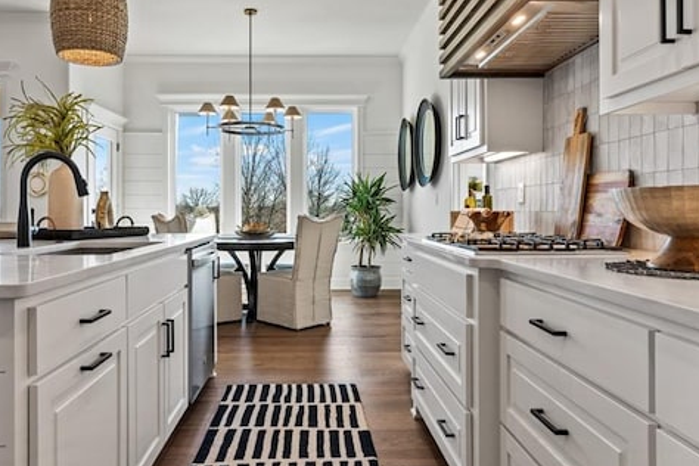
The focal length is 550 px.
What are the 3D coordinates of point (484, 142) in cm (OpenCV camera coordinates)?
(69, -47, 284)

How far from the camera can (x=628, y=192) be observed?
4.40ft

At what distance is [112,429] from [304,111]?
5.66 m

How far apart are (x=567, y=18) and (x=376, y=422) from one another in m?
1.96

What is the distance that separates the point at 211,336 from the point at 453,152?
190cm

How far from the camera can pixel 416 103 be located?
5.98m

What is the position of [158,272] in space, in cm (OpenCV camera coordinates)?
(-76, 15, 213)

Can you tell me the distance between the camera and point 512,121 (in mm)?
2854

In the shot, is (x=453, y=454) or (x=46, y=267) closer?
(x=46, y=267)

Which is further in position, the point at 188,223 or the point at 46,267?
the point at 188,223

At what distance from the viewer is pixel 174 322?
2.40m

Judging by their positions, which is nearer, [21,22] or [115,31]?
[115,31]

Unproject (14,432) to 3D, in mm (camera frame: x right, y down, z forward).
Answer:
(-662, 394, 1060)

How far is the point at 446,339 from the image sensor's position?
2.14 m

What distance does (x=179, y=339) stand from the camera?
2479mm

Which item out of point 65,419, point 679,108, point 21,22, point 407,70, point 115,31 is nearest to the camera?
point 65,419

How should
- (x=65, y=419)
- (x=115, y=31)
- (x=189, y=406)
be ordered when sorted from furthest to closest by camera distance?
(x=189, y=406), (x=115, y=31), (x=65, y=419)

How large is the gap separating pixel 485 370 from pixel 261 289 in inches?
132

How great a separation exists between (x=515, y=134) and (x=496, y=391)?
1513mm

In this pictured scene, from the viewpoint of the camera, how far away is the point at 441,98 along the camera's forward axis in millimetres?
4820

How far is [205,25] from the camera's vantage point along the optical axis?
551 cm

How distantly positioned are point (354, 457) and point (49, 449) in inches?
55.5

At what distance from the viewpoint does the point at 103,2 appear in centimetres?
220
